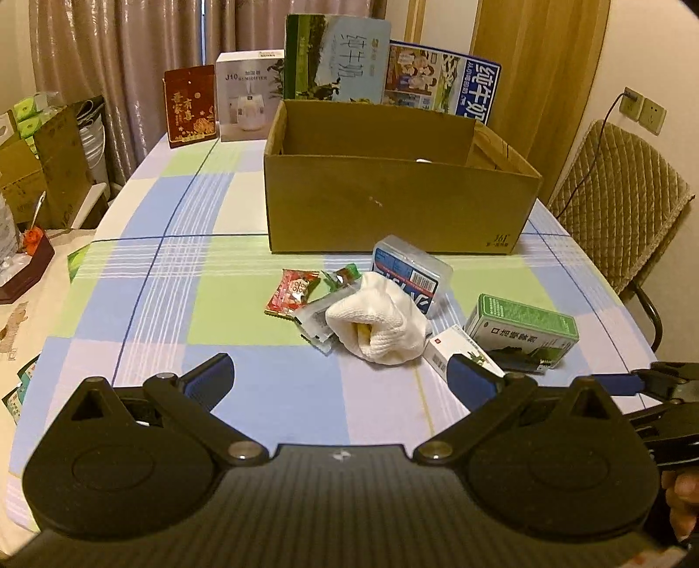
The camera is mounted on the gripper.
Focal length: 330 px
How far do you reckon the spot at (553, 142) is from the spot at (261, 264) in inches? -> Approximately 41.7 inches.
How far from the camera would you say the spot at (553, 142) is in inches? -> That's 34.4 inches.
How far back from the lens is the spot at (173, 490) in inches? -> About 1.7 inches from the camera.
Work out how far the spot at (231, 33) is from the camera's viewpoint. Measure in inches. -> Roughly 43.2 inches from the viewpoint.
Does the spot at (318, 267) appear deeper in the image than the spot at (385, 327)? -> yes
Depth to the spot at (261, 264), please. Measure in inches. -> Estimated at 15.0 inches.
Is the spot at (560, 292) less than 10 inches away from where the picture was taken? -> no
